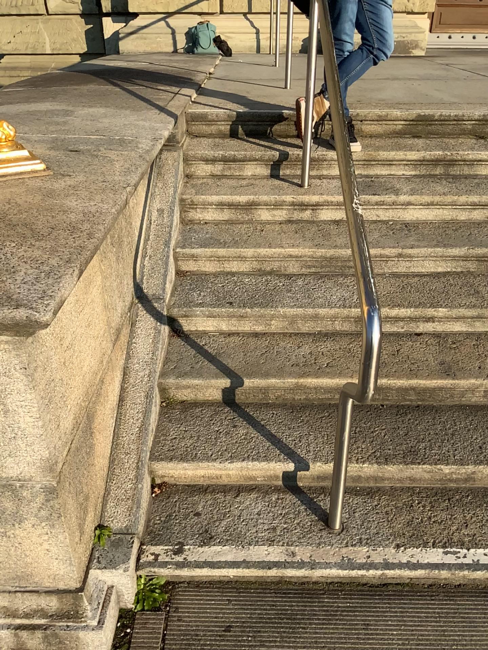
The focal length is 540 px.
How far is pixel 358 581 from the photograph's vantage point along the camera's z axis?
1.69 m

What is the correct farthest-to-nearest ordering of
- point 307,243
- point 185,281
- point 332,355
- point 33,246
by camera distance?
point 307,243
point 185,281
point 332,355
point 33,246

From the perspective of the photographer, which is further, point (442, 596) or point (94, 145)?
point (94, 145)

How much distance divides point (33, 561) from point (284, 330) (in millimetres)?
1245

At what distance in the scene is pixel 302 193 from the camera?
2.78 meters

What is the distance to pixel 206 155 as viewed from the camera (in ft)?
9.80

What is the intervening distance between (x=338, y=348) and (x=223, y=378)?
0.50 m

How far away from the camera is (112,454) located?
5.88 feet

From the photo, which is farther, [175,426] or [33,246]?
[175,426]

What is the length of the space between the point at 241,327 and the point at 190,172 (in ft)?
3.40

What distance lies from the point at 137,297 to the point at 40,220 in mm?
756

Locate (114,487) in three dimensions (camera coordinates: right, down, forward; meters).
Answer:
(-0.42, 0.55, 1.74)

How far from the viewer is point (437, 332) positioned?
2229 millimetres

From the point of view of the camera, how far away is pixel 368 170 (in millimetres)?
2830

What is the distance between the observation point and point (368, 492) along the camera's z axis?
6.24 ft

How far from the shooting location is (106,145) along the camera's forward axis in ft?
6.69

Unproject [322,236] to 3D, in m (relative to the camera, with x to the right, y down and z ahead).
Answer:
(0.39, -0.40, 2.60)

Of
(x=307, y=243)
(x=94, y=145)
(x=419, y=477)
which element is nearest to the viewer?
(x=419, y=477)

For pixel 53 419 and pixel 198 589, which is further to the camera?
pixel 198 589

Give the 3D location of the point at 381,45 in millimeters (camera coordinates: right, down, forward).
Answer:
(649, -1280, 2529)

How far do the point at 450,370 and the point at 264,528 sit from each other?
98 centimetres

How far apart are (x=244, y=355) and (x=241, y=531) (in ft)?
2.30

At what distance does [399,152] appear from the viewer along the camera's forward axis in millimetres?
2955
